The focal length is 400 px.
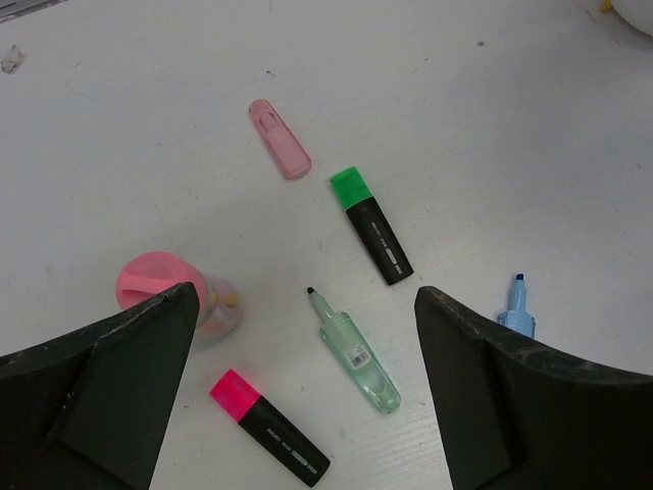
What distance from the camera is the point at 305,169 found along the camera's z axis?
1.161 feet

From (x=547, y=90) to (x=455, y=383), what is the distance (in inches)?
14.44

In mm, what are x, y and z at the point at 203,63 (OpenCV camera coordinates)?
(-114, -183, 394)

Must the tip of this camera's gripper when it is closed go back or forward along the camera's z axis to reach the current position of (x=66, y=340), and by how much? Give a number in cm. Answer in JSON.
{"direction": "back", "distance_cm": 5.7}

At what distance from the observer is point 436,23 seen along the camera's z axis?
392 millimetres

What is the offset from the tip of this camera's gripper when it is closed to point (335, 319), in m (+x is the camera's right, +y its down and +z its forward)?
(0.018, 0.039, 0.170)

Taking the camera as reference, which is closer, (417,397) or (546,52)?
(417,397)

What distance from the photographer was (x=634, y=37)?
0.378 metres

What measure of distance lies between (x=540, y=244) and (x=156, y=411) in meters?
0.326

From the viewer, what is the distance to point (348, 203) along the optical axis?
1.113ft

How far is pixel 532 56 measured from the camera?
379 millimetres

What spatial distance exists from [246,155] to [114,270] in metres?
0.154

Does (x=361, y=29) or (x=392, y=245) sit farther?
(x=361, y=29)

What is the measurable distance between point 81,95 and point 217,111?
14.1 centimetres

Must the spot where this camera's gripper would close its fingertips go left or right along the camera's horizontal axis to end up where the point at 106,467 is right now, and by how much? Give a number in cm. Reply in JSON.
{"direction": "left", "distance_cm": 4.3}

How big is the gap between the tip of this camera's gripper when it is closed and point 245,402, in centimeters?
19.1

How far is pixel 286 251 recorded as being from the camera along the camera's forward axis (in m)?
0.346

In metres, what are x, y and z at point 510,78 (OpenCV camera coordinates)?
(0.181, -0.161, 0.374)

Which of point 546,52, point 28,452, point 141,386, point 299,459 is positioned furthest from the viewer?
point 546,52

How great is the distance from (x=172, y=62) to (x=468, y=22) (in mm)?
295

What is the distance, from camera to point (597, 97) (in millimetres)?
366

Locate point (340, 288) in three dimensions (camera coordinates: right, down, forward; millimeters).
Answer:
(18, 33, 336)

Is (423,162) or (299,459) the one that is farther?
(423,162)

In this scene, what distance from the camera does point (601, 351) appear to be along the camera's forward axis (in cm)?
31.5

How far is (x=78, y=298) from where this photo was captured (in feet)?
1.131

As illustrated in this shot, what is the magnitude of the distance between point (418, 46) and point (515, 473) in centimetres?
39.7

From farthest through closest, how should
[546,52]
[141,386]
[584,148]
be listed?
[546,52]
[584,148]
[141,386]
